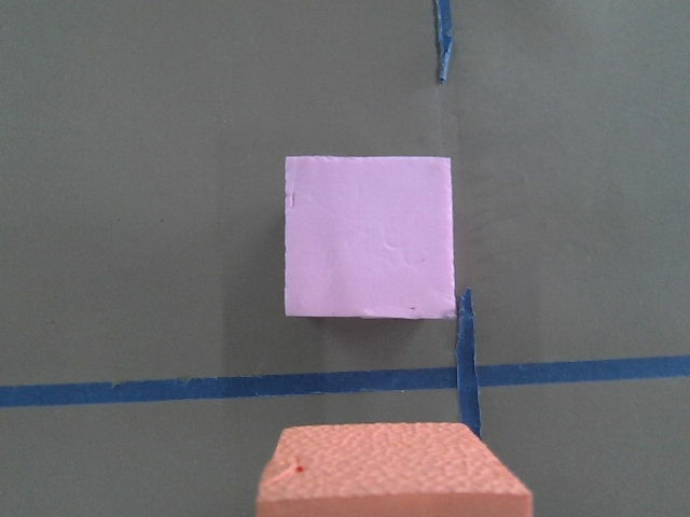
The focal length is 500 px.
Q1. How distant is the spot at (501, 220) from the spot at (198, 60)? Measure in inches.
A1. 6.7

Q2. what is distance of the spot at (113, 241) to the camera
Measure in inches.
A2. 9.5

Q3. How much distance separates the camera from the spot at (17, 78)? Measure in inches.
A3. 9.8

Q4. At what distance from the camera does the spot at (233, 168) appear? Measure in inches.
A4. 9.7

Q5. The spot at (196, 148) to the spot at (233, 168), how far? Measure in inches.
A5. 0.8

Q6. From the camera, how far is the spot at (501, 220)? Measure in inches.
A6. 9.7

